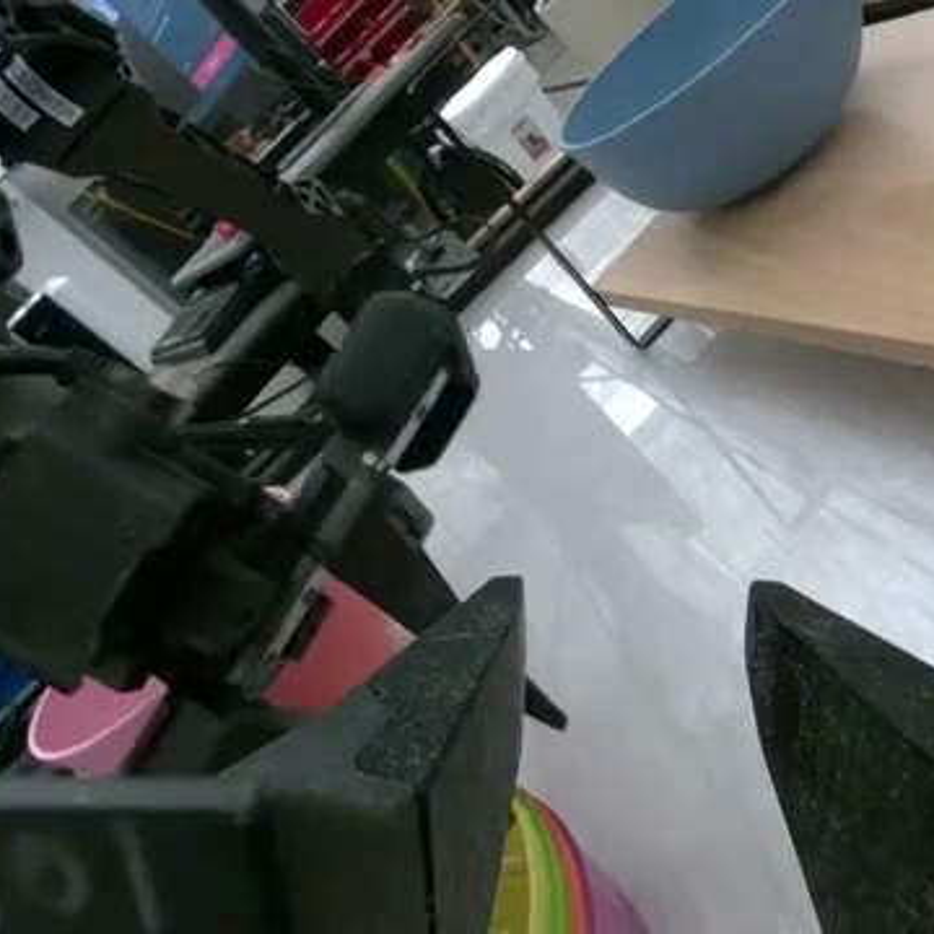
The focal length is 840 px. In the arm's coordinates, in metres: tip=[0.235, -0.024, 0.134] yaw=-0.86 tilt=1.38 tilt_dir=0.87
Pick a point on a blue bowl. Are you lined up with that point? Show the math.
Blue bowl: at (709, 107)
Going straight down, the gripper lands: right of the image
Offset right in the image ~ 0.040 m, ignoring height (the point only appears left of the landing spot because of the viewpoint)
Offset up in the image ~ 0.275 m
Image right, in the arm's axes = (cos(yaw), sin(yaw)) = (cos(-0.86), sin(-0.86)) = (0.652, -0.758)
Image up, in the arm's axes = (-sin(yaw), cos(yaw)) = (0.758, 0.652)
Move = offset right * image right + offset up * image up = 0.040 * (0.652, -0.758) + 0.275 * (0.758, 0.652) = (0.235, 0.149) m
Goal = tip + move = (0.235, -0.024) + (0.235, 0.149) = (0.470, 0.125) m
Distance to move = sqrt(0.235**2 + 0.149**2) = 0.278 m
Lined up (within 0.02 m)? 0.278 >= 0.02, so no
